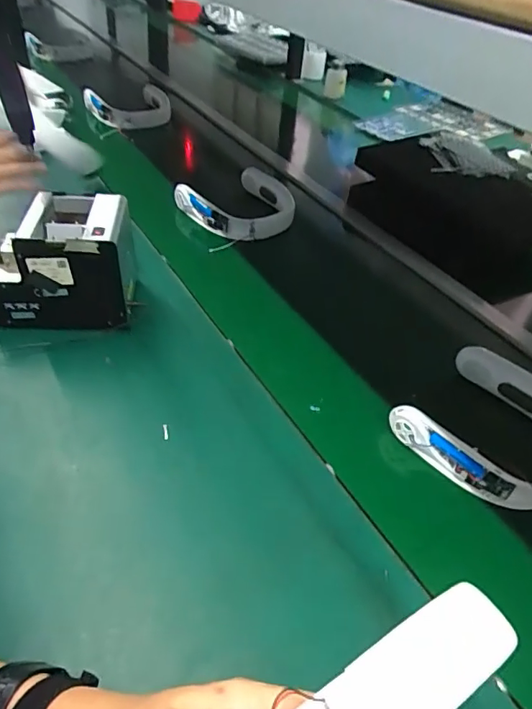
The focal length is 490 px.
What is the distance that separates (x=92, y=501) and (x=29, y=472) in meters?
0.08

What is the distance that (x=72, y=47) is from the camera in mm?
1795

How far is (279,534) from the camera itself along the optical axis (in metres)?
0.53

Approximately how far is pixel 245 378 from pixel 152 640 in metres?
0.32

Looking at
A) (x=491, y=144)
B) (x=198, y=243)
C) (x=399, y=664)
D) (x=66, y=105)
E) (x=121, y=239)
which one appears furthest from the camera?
(x=491, y=144)

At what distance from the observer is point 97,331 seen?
705 mm

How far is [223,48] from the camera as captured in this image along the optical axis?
2021 millimetres

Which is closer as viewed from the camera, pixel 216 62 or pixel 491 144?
pixel 491 144

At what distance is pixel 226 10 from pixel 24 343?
2.12 m

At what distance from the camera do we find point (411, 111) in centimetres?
164.4

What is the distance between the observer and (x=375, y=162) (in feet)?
3.69

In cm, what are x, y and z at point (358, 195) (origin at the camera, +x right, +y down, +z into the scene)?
(21.8, -37.5, 116.6)

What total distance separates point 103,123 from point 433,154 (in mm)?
846

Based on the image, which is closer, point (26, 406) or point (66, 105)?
point (26, 406)

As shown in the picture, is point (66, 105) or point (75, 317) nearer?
point (75, 317)

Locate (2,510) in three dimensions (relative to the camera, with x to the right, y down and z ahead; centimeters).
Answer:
(-27.4, 16.2, 51.3)

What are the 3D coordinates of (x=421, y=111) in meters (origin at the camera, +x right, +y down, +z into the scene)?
(0.517, -0.809, 1.641)

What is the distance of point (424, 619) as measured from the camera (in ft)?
0.89

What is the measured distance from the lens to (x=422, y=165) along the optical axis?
1.12 meters

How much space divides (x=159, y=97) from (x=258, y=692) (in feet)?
4.87

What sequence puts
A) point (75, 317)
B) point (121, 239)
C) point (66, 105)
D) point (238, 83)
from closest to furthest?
1. point (75, 317)
2. point (121, 239)
3. point (66, 105)
4. point (238, 83)

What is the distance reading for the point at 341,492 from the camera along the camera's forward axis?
553 mm

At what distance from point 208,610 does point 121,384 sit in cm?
30.5
